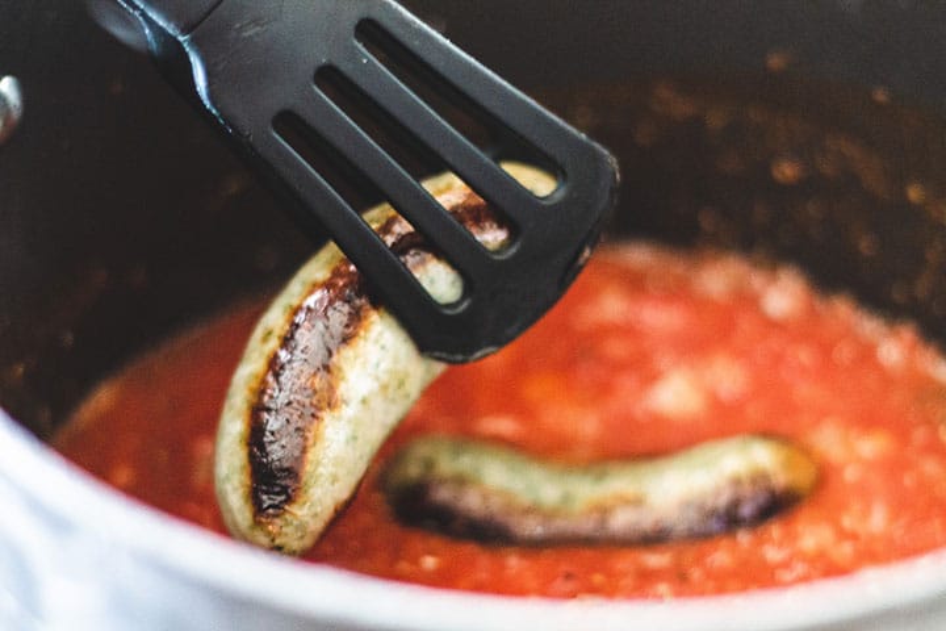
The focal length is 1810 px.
Not the pixel distance, the real one: how far is the spatula slot at (450, 100) from the grilled sausage at (593, 490)? Round it.
4 inches
Quick question, how long is the grilled sausage at (593, 490)? Round it.
5 inches
